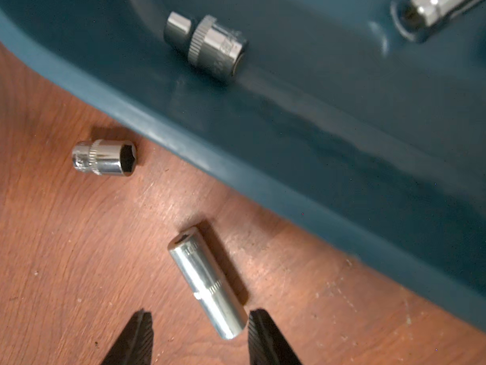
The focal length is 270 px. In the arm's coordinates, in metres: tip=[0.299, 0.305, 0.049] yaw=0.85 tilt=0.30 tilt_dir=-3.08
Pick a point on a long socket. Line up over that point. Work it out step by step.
Long socket: at (206, 284)
Spot straight below the gripper: (219, 284)
Error right in the picture ≈ -0.005 m
Error up in the picture ≈ 0.000 m
Picture right, in the arm's axes = (cos(yaw), sin(yaw)) = (cos(0.85), sin(0.85)) = (0.660, 0.751)
Picture up, in the arm's axes = (-sin(yaw), cos(yaw)) = (-0.751, 0.660)
Move = error right × picture right + error up × picture up = -0.005 × (0.660, 0.751) + 0.000 × (-0.751, 0.660) = (-0.003, -0.004) m
New position = tip + move = (0.299, 0.305) + (-0.003, -0.004) = (0.296, 0.301) m
Distance to move = √((-0.003)² + (-0.004)²) = 0.005 m
Lined up to begin with (within 0.02 m)? 0.005 < 0.02, so yes
